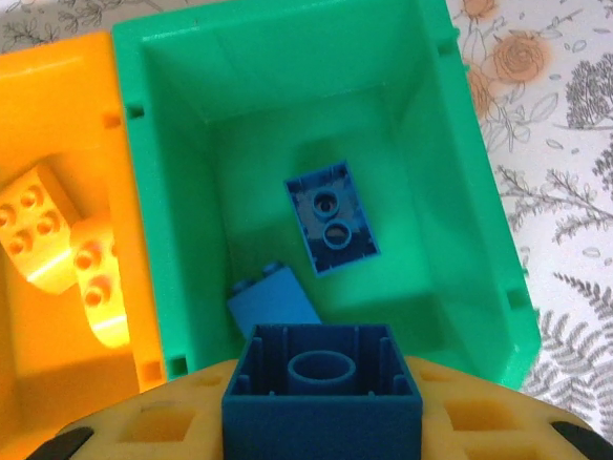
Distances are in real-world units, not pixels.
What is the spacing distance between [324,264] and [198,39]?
0.107 m

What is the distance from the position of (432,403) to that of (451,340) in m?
0.135

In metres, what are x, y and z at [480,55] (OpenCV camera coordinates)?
(0.095, -0.096, 0.220)

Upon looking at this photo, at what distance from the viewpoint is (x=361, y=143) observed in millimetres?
215

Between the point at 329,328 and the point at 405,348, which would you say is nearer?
the point at 329,328

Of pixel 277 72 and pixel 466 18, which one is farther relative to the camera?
pixel 466 18

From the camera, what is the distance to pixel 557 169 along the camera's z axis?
0.694 feet

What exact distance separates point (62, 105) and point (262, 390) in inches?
6.03

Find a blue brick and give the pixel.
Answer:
[320,392]

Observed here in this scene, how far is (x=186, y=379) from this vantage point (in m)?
0.081

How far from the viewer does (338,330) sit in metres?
0.094

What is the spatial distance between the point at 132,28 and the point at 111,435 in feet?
0.452

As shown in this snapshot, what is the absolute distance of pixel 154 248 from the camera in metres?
0.138

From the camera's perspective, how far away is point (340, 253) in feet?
0.628

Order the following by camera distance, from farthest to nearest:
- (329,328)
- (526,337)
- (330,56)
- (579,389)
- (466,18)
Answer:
(466,18) > (579,389) > (330,56) > (526,337) > (329,328)

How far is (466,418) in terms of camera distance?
7.2cm

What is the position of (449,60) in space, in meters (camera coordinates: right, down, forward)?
(0.050, -0.059, 0.141)

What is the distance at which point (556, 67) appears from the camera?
21.6 cm
